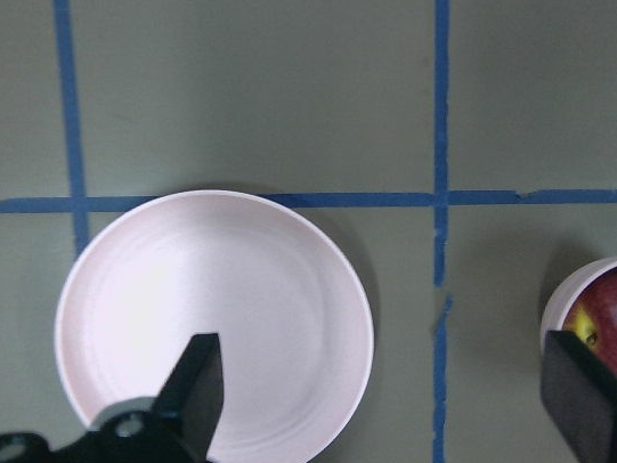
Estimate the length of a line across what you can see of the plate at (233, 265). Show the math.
True span ≈ 19.2 cm
Edges: (71, 270), (364, 387)
Span in the image = √((364 − 71)² + (387 − 270)²) = 315 px
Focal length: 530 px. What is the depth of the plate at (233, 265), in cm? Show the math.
Distance = focal length × true span ÷ span in the image = 530 × 19.2 ÷ 315 = 32.3 cm
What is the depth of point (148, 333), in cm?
33.0
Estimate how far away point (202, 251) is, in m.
0.324
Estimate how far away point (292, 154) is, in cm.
33.0
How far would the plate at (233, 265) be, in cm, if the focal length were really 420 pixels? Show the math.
Distance = focal length × true span ÷ span in the image = 420 × 19.2 ÷ 315 = 25.6 cm
